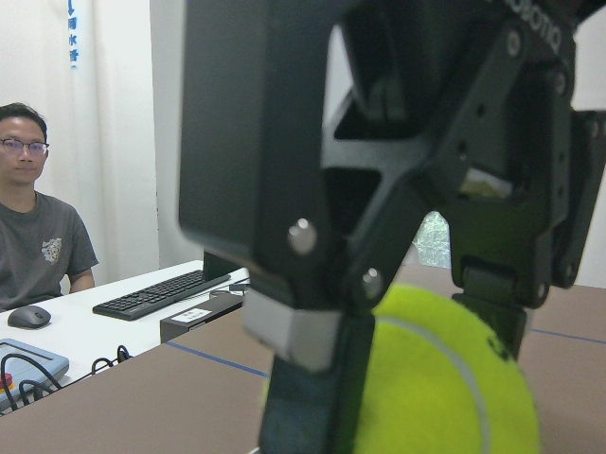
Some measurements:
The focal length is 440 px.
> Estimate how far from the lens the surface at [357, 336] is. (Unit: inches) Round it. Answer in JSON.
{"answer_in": 3}
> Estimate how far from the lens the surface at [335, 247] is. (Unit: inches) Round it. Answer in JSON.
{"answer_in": 3}
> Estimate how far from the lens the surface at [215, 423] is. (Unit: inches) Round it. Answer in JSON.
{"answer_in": 21}
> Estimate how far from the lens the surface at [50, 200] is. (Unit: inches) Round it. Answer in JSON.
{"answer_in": 62}
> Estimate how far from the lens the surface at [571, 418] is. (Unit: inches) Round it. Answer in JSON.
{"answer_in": 21}
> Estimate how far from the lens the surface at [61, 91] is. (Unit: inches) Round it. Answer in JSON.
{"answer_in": 91}
